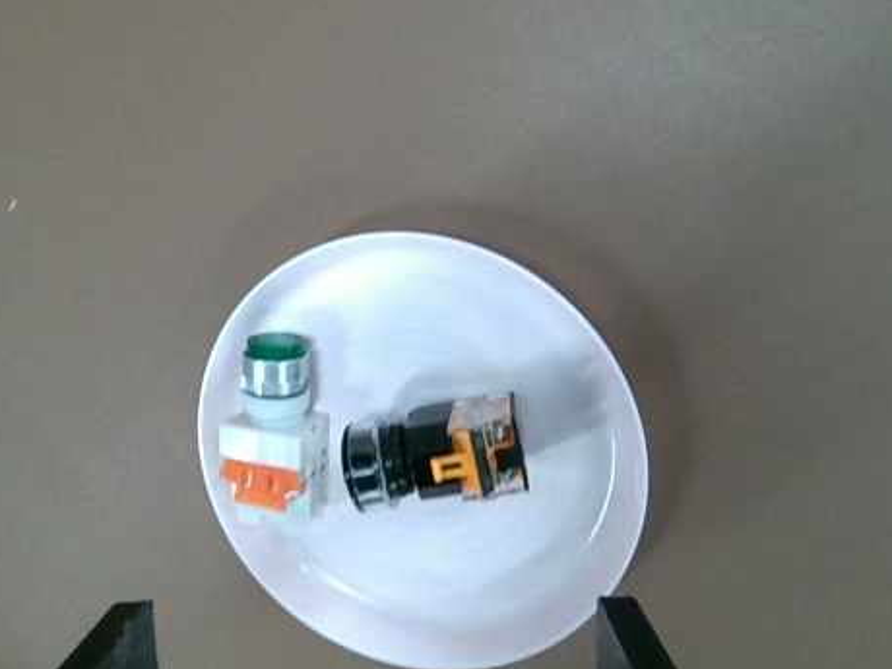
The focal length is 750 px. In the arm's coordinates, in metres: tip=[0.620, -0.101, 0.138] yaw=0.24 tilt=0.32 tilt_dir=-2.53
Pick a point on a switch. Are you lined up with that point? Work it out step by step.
Switch: at (435, 450)
Where the gripper would land: (482, 436)
Offset right in the image ≈ -0.017 m
Offset up in the image ≈ -0.007 m
Image right, in the arm's axes = (cos(yaw), sin(yaw)) = (cos(0.24), sin(0.24)) = (0.971, 0.238)
Image up, in the arm's axes = (-sin(yaw), cos(yaw)) = (-0.238, 0.971)
Move = offset right × image right + offset up × image up = -0.017 × (0.971, 0.238) + (-0.007) × (-0.238, 0.971) = (-0.015, -0.011) m
New position = tip + move = (0.620, -0.101) + (-0.015, -0.011) = (0.605, -0.112) m
Length of the move = √((-0.015)² + (-0.011)²) = 0.019 m
Lined up (within 0.02 m)? 0.019 < 0.02, so yes
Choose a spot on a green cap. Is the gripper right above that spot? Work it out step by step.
Green cap: at (276, 348)
Where the gripper would land: (482, 436)
Offset right in the image ≈ -0.087 m
Offset up in the image ≈ 0.024 m
Image right, in the arm's axes = (cos(yaw), sin(yaw)) = (cos(0.24), sin(0.24)) = (0.971, 0.238)
Image up, in the arm's axes = (-sin(yaw), cos(yaw)) = (-0.238, 0.971)
Move = offset right × image right + offset up × image up = -0.087 × (0.971, 0.238) + 0.024 × (-0.238, 0.971) = (-0.090, 0.003) m
New position = tip + move = (0.620, -0.101) + (-0.090, 0.003) = (0.530, -0.098) m
Length of the move = √((-0.090)² + 0.003²) = 0.090 m
Lined up (within 0.02 m)? 0.090 ≥ 0.02, so no
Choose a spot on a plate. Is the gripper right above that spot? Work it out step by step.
Plate: at (439, 588)
Where the gripper would land: (482, 436)
Offset right in the image ≈ -0.027 m
Offset up in the image ≈ -0.086 m
Image right, in the arm's axes = (cos(yaw), sin(yaw)) = (cos(0.24), sin(0.24)) = (0.971, 0.238)
Image up, in the arm's axes = (-sin(yaw), cos(yaw)) = (-0.238, 0.971)
Move = offset right × image right + offset up × image up = -0.027 × (0.971, 0.238) + (-0.086) × (-0.238, 0.971) = (-0.006, -0.090) m
New position = tip + move = (0.620, -0.101) + (-0.006, -0.090) = (0.614, -0.191) m
Length of the move = √((-0.006)² + (-0.090)²) = 0.090 m
Lined up (within 0.02 m)? 0.090 ≥ 0.02, so no
